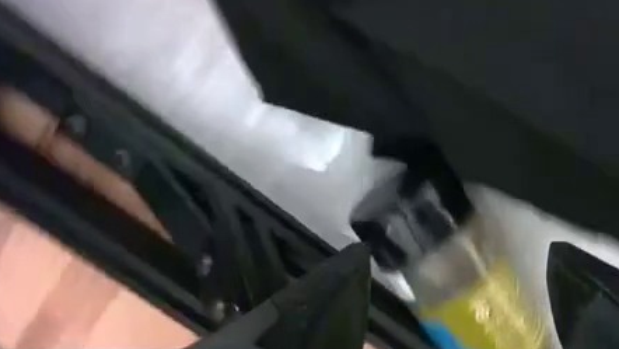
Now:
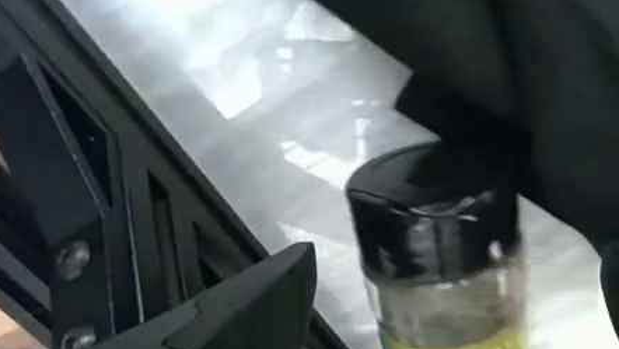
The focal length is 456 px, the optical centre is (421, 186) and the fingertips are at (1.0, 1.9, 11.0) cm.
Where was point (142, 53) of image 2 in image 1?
[211, 137]
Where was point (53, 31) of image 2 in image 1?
[162, 137]
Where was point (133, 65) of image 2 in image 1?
[210, 143]
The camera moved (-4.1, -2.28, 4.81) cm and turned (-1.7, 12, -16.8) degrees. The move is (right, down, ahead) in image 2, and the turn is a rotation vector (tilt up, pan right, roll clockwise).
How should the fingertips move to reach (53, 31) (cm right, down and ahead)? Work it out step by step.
Same point in image 1: (162, 137)
Lens distortion: small
With the camera's turn undone = (162, 137) rotated by (1.7, -12, 16.8) degrees = (49, 14)
Parallax in y = 14 − 31 = -17 px
Pixels from centre = 14 − 186 = -172 px
Depth = (focal length × move down − pixels from centre × move ahead) / parallax = (456 × (-2.28) − (-172) × 4.81) / (-17) = (-1039.68 − (-827.32)) / (-17) = -212.36 / (-17) = 12.5 cm
Right of the camera = (x − centre x) × depth / focal length = (53 − 421) × 12.5 / 456 = -10.1 cm
Down from the camera = (y − centre y) × depth / focal length = (31 − 186) × 12.5 / 456 = -4.2 cm
From the fingertips = (right, down, depth) − fingertips = (-10.1, -4.2, 12.5) − (1.0, 1.9, 11.0) = (-11.1, -6.1, 1.5) cm
Between the fingers? no
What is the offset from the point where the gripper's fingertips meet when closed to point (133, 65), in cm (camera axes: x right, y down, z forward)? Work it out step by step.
Same point in image 1: (210, 143)
Lens distortion: small
With the camera's turn undone = (210, 143) rotated by (1.7, -12, 16.8) degrees = (107, 41)
Parallax in x = 107 − 133 = -26 px
Pixels from centre = 107 − 421 = -314 px
Depth = (focal length × move right − pixels from centre × move ahead) / parallax = (456 × (-4.1) − (-314) × 4.81) / (-26) = (-1869.6 − (-1510.34)) / (-26) = -359.26 / (-26) = 13.8 cm
Right of the camera = (x − centre x) × depth / focal length = (133 − 421) × 13.8 / 456 = -8.7 cm
Down from the camera = (y − centre y) × depth / focal length = (65 − 186) × 13.8 / 456 = -3.7 cm
From the fingertips = (right, down, depth) − fingertips = (-8.7, -3.7, 13.8) − (1.0, 1.9, 11.0) = (-9.7, -5.6, 2.8) cm
Between the fingers? no
